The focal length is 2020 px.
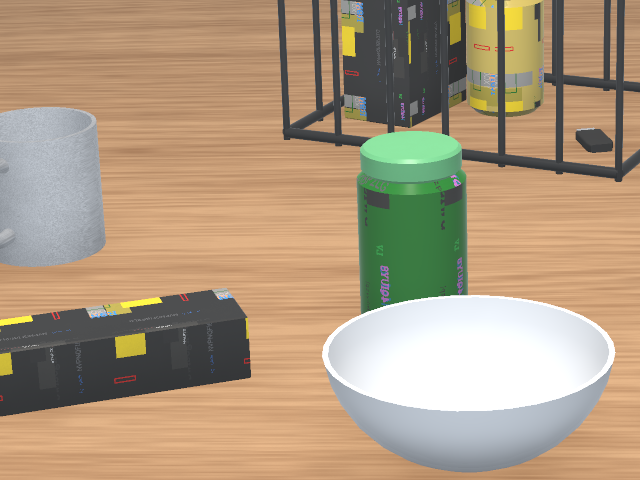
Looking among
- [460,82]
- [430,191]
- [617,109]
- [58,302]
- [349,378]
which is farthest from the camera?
[460,82]

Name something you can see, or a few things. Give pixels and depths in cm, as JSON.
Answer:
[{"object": "jar", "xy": [411, 218], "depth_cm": 117.7}]

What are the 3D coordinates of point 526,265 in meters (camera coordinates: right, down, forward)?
(0.134, 0.017, 1.317)

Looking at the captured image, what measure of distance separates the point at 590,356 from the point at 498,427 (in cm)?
10.7

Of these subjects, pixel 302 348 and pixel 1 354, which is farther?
pixel 302 348

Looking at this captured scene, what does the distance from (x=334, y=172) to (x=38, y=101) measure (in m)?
0.34

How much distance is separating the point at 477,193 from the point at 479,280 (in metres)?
0.17

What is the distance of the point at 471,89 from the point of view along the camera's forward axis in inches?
64.39

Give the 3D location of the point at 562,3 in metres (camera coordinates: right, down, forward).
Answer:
(0.173, -0.169, 1.445)

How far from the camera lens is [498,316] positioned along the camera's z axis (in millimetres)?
1120

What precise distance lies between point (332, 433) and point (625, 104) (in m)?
0.65

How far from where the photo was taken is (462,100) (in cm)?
167.4

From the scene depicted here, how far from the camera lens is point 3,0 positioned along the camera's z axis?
6.840 ft

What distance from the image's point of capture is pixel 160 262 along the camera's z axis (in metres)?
1.35

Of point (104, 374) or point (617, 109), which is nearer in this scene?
point (104, 374)

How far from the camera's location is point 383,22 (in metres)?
1.59

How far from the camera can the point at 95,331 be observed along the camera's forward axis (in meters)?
1.14

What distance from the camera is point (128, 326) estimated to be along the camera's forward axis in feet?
3.75
